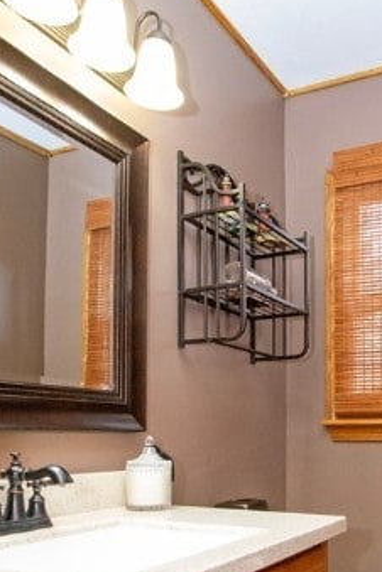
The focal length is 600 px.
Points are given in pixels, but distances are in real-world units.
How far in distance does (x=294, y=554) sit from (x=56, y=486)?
1.81 ft

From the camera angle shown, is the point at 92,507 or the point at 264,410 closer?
the point at 92,507

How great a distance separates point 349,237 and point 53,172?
4.22 ft

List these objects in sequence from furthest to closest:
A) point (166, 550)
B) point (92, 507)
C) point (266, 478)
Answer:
point (266, 478)
point (92, 507)
point (166, 550)

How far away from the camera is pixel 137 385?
1643mm

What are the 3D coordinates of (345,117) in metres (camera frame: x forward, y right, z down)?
(2.55, 0.64, -0.67)

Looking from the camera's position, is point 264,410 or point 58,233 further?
point 264,410

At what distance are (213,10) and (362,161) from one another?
0.75 m

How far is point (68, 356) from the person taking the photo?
1476 millimetres

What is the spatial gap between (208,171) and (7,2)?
0.67 metres

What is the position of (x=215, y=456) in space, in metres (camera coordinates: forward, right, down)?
(1.92, 0.08, 0.57)

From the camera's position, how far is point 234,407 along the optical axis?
81.2 inches

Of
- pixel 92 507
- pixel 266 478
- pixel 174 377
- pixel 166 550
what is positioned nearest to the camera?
pixel 166 550

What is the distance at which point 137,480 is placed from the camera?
144cm

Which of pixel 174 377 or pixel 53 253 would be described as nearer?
pixel 53 253

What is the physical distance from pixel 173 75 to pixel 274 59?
0.86 m

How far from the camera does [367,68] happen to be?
2.50 m

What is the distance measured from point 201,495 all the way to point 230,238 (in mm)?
850

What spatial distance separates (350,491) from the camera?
2.17 m

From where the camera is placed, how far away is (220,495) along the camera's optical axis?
6.30ft

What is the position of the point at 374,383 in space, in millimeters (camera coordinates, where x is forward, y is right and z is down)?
(2206, 707, 376)

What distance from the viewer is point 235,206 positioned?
1938mm

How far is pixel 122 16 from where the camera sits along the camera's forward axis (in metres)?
1.65
